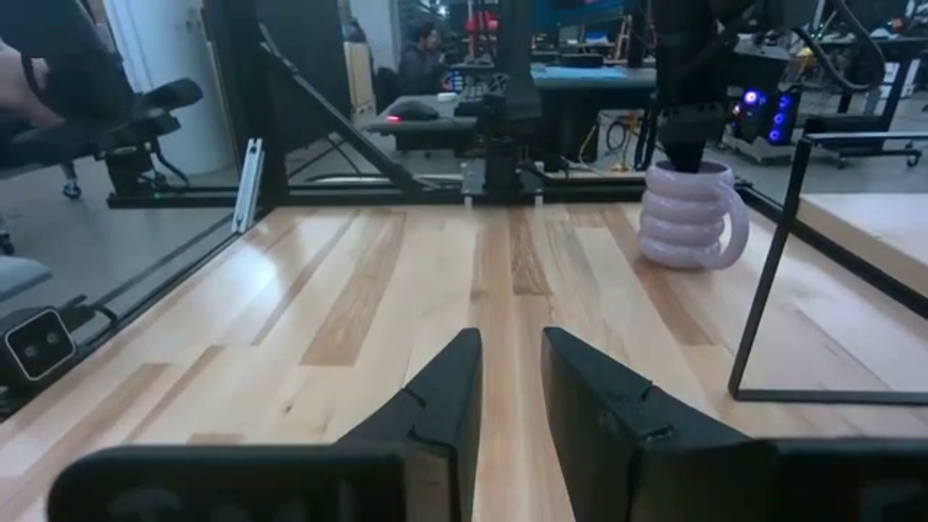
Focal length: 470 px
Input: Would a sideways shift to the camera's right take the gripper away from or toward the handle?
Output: toward
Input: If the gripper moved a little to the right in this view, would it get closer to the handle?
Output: yes
